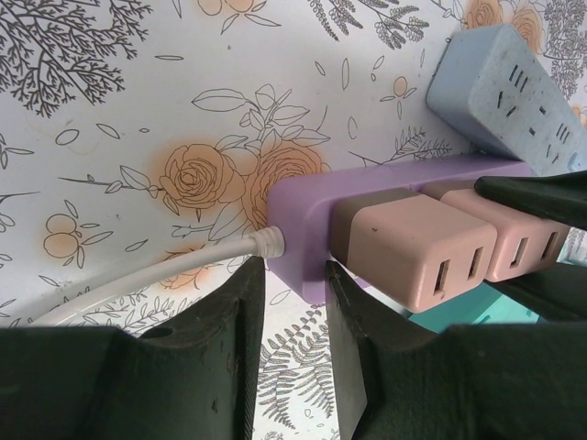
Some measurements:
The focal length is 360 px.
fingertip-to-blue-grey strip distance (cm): 14.4
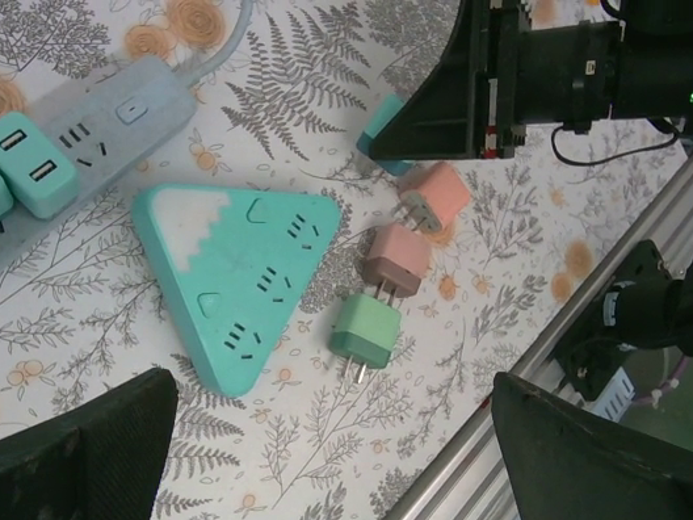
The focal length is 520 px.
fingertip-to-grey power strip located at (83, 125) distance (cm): 23.8
